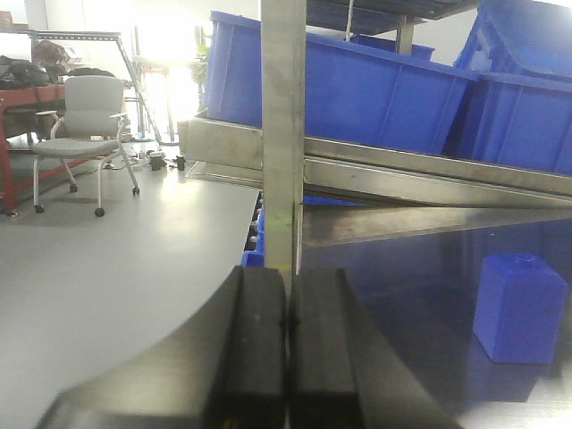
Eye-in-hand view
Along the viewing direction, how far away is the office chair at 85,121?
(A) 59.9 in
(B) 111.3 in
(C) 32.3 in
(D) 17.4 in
B
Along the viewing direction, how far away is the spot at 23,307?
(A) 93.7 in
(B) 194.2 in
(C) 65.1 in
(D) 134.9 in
C
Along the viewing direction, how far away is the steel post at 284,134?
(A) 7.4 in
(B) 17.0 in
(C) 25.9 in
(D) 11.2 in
C
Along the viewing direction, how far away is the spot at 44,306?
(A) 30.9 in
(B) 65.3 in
B
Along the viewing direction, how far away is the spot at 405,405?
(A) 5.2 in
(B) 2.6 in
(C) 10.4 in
B
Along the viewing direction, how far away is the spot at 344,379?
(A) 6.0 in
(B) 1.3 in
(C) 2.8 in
C
